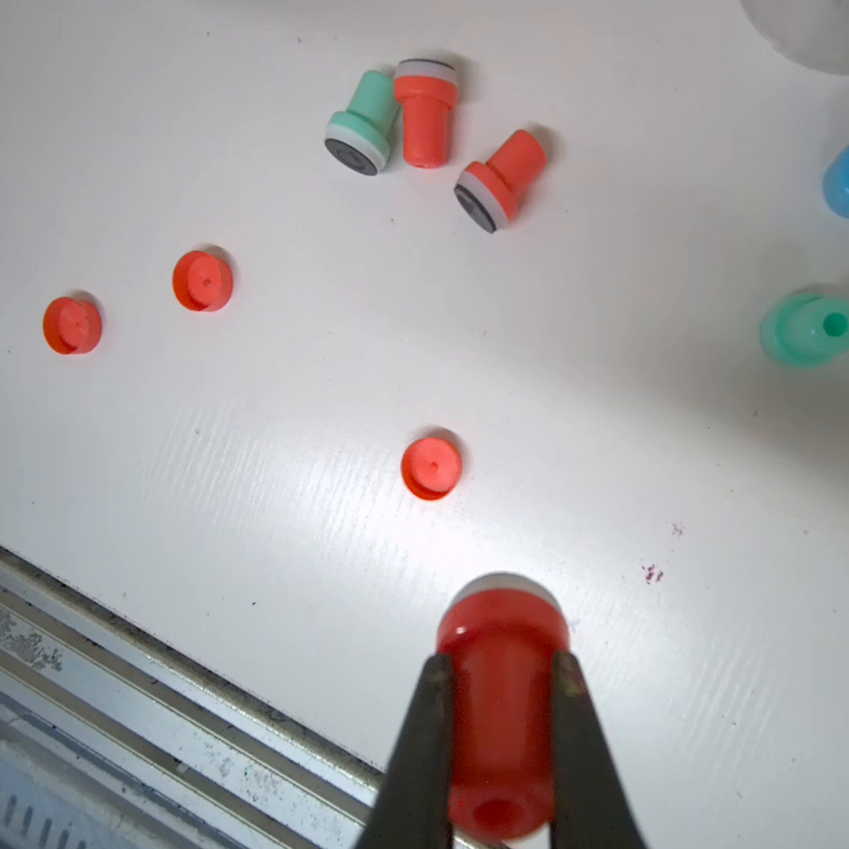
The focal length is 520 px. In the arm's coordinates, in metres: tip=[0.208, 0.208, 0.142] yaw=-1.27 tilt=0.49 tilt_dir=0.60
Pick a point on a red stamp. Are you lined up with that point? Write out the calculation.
Red stamp: pixel (497, 713)
Where the gripper would land: (550, 518)
Offset right in the image ≈ 0.001 m
Offset up in the image ≈ 0.006 m, ignoring height (the point only appears below the landing spot because of the viewpoint)
Image right, in the arm's axes = (cos(yaw), sin(yaw)) = (cos(-1.27), sin(-1.27)) = (0.296, -0.955)
Image up, in the arm's axes = (-sin(yaw), cos(yaw)) = (0.955, 0.296)
Move = offset right × image right + offset up × image up = 0.001 × (0.296, -0.955) + 0.006 × (0.955, 0.296) = (0.006, 0.001) m
Goal = tip + move = (0.208, 0.208) + (0.006, 0.001) = (0.214, 0.209) m
Length of the move = √(0.006² + 0.001²) = 0.006 m
Lined up (within 0.02 m)? 0.006 < 0.02, so yes
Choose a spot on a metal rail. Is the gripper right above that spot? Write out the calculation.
Metal rail: pixel (106, 631)
Where the gripper would land: (550, 518)
Offset right in the image ≈ -0.225 m
Offset up in the image ≈ -0.063 m
Image right, in the arm's axes = (cos(yaw), sin(yaw)) = (cos(-1.27), sin(-1.27)) = (0.296, -0.955)
Image up, in the arm's axes = (-sin(yaw), cos(yaw)) = (0.955, 0.296)
Move = offset right × image right + offset up × image up = -0.225 × (0.296, -0.955) + (-0.063) × (0.955, 0.296) = (-0.127, 0.196) m
Goal = tip + move = (0.208, 0.208) + (-0.127, 0.196) = (0.081, 0.404) m
Length of the move = √((-0.127)² + 0.196²) = 0.234 m
Lined up (within 0.02 m)? 0.234 ≥ 0.02, so no
